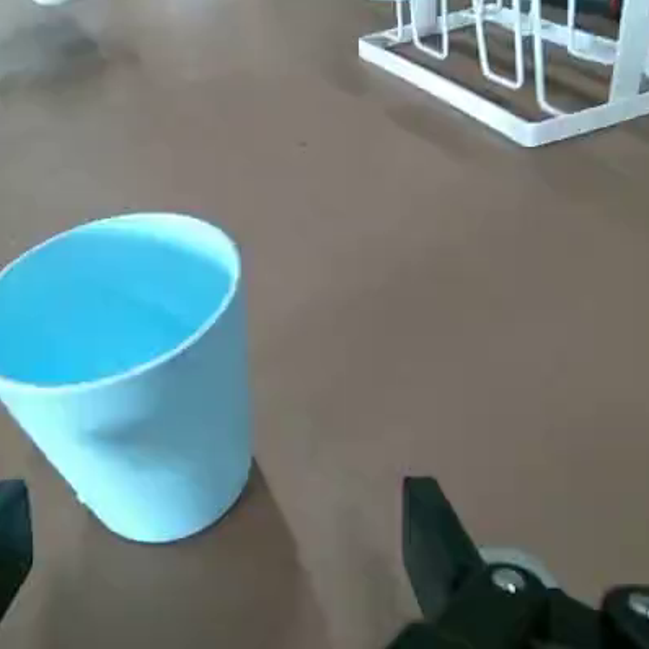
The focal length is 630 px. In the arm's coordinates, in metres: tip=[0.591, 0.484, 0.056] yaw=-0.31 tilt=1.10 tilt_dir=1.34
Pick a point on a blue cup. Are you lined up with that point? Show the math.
Blue cup: at (108, 338)
Where the gripper would land if it went straight down: (255, 591)
Gap right in the image ≈ -0.043 m
Gap up in the image ≈ 0.066 m
Image right, in the arm's axes = (cos(yaw), sin(yaw)) = (cos(-0.31), sin(-0.31)) = (0.952, -0.305)
Image up, in the arm's axes = (-sin(yaw), cos(yaw)) = (0.305, 0.952)
Move = gap right × image right + gap up × image up = -0.043 × (0.952, -0.305) + 0.066 × (0.305, 0.952) = (-0.021, 0.076) m
New position = tip + move = (0.591, 0.484) + (-0.021, 0.076) = (0.570, 0.560) m
Distance to move = √((-0.021)² + 0.076²) = 0.079 m
Lined up (within 0.02 m)? 0.079 ≥ 0.02, so no
